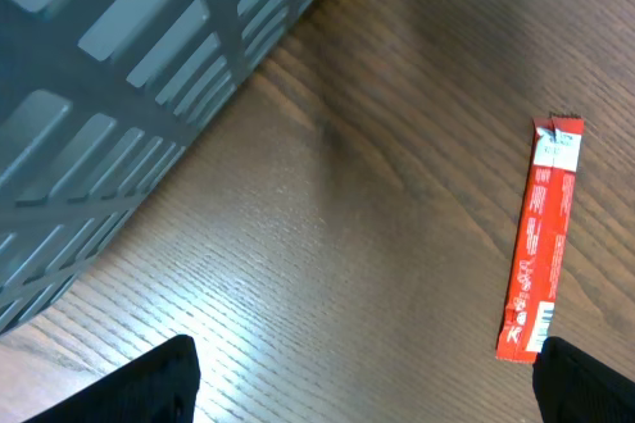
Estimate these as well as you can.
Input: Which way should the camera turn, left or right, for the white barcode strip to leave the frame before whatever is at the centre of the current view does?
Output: left
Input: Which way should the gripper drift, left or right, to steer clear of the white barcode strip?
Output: left
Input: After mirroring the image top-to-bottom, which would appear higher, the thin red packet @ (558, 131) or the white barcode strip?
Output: the white barcode strip
